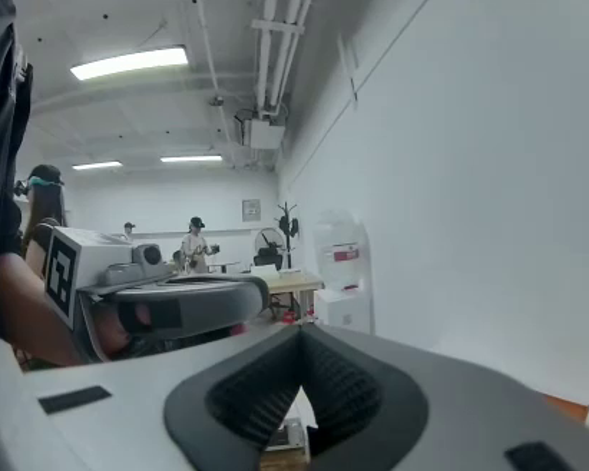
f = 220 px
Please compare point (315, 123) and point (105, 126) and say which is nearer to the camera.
point (315, 123)
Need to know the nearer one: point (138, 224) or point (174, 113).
point (174, 113)
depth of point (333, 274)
1.33 m
